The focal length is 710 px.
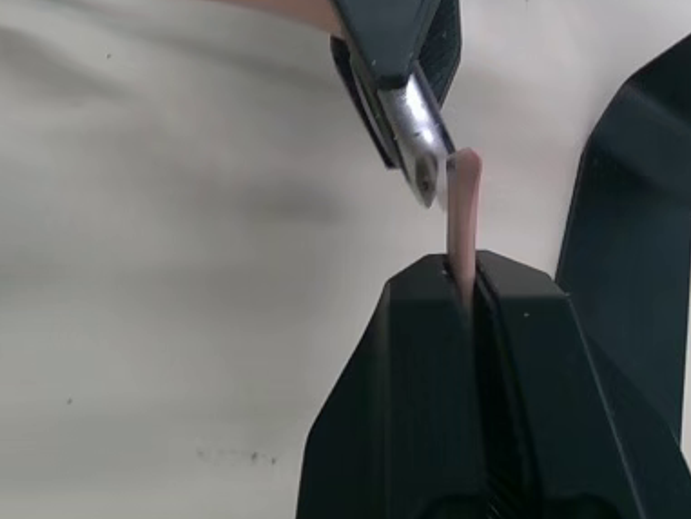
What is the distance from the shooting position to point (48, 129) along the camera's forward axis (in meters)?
0.18

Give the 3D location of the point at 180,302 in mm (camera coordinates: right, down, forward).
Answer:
(-41, 10, 182)

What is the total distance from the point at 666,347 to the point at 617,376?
193mm

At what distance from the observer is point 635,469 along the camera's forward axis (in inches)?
2.45

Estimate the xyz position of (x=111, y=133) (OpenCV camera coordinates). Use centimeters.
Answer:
(-6.2, -3.3, 18.9)

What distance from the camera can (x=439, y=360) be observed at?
0.07 metres

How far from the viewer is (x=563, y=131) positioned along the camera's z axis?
26.6cm

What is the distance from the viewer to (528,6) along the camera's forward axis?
280 millimetres

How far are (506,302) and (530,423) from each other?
15mm

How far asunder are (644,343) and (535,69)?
11.1 centimetres

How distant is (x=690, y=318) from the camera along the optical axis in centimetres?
25.7

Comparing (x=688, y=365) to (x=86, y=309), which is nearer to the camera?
(x=86, y=309)

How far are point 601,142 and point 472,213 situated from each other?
0.19m

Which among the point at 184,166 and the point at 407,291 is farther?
the point at 184,166

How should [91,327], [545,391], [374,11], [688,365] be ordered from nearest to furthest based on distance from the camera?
1. [545,391]
2. [374,11]
3. [91,327]
4. [688,365]

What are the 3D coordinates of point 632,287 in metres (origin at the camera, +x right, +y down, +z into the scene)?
(0.100, 0.010, 0.245)

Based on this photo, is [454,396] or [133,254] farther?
[133,254]

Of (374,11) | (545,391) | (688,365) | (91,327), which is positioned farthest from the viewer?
(688,365)

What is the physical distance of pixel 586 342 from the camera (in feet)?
0.23

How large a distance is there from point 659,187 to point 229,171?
0.548 ft

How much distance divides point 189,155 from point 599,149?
0.495 ft

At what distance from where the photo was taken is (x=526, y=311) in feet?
0.24

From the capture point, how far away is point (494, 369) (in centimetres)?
7.1
